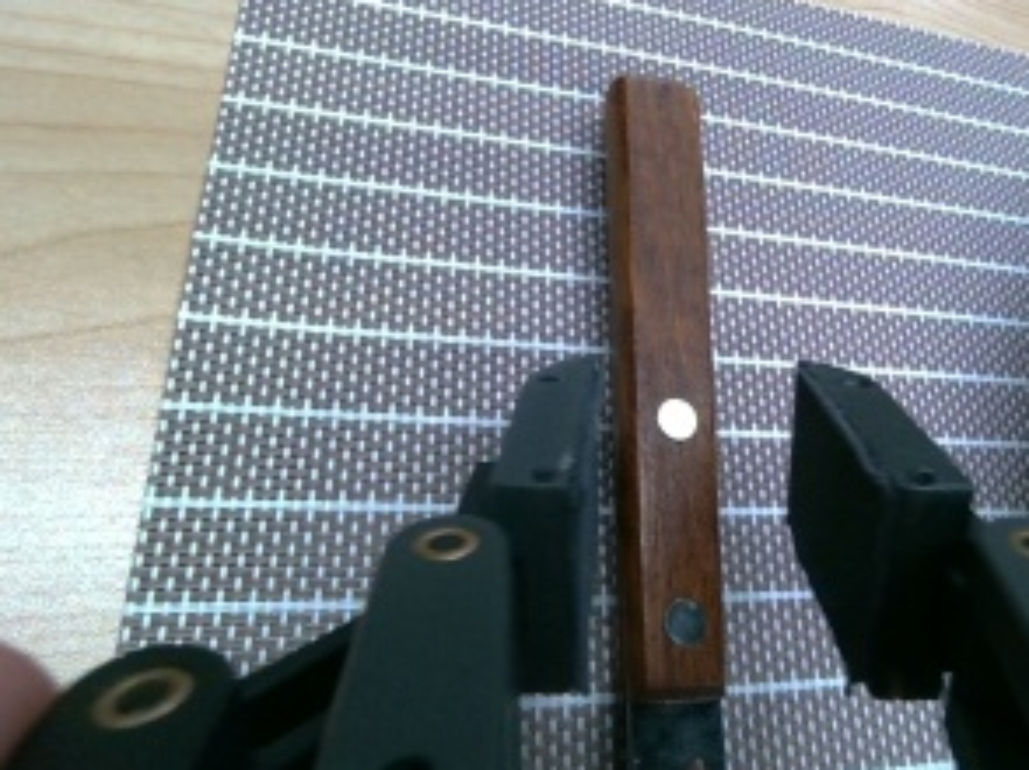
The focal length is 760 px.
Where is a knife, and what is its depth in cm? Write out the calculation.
Position in the image: (652, 110)
Opposite edges: (618, 440), (715, 436)
Apparent size = √((715 − 618)² + (440 − 436)²) = 97 px
True size ≈ 1.4 cm
Distance = focal length × true size ÷ apparent size = 760 × 1.4 ÷ 97 = 11.0 cm
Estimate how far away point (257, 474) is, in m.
0.100
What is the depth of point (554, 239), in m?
0.127
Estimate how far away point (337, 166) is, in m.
0.120
